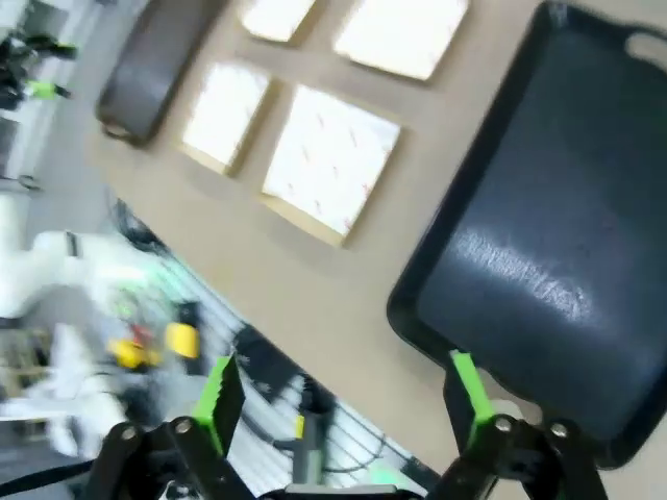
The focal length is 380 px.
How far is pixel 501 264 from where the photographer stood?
0.324m

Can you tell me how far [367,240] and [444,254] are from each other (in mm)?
82

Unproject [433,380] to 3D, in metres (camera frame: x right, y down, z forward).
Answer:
(0.092, 0.119, 0.348)

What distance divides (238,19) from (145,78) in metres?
0.239

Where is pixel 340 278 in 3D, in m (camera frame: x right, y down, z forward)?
(0.002, 0.021, 0.402)

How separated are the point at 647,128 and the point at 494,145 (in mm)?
163

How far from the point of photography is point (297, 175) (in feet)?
1.413

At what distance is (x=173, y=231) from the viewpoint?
0.538m

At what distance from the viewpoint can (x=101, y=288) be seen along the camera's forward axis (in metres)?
0.718

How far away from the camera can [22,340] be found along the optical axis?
7.655 feet

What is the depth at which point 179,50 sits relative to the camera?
554mm

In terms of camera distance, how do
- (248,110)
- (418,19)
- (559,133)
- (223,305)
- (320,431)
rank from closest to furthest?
(559,133) < (418,19) < (248,110) < (320,431) < (223,305)

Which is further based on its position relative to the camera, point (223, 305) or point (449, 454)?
point (223, 305)

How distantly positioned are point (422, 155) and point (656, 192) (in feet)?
0.779

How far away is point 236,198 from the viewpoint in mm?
477

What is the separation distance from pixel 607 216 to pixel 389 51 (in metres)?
0.287

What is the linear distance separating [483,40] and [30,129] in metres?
4.094

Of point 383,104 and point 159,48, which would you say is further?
point 159,48

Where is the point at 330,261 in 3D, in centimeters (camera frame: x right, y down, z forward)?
(-0.8, 0.4, 40.9)

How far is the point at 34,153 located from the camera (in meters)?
2.849

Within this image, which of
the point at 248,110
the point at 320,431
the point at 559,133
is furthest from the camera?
the point at 320,431

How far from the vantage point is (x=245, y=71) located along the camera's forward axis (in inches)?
18.63

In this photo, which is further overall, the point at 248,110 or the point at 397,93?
the point at 248,110
